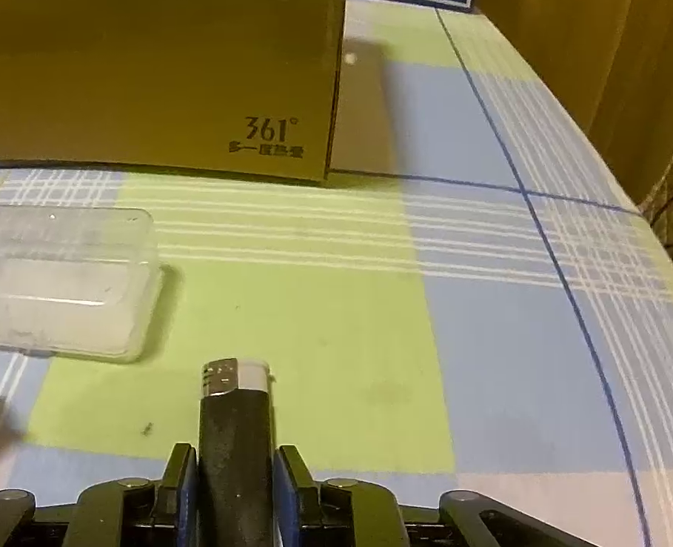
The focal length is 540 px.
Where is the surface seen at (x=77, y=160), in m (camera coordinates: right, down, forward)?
(-0.138, -0.064, 0.274)

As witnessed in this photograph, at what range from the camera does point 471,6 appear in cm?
56.3

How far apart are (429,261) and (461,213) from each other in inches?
1.79

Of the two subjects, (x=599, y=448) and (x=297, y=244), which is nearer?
(x=599, y=448)

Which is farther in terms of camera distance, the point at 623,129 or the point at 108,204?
the point at 623,129

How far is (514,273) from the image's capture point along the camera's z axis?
0.839ft

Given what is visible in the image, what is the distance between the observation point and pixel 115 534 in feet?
0.23

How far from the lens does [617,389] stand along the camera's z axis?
0.694 feet

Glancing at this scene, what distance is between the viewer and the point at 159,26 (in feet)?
0.73

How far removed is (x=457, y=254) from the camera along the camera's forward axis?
0.853ft

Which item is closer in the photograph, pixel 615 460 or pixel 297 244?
pixel 615 460

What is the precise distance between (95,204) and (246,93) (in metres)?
0.09

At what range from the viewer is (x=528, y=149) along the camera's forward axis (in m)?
0.35

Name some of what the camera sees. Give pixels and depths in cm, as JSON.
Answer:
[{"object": "black lighter", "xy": [236, 473], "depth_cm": 13.4}]

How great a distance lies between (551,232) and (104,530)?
27.0 cm

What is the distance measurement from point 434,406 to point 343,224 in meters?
0.10

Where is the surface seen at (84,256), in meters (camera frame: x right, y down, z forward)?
(-0.109, -0.009, 0.226)

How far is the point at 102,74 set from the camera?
9.39 inches
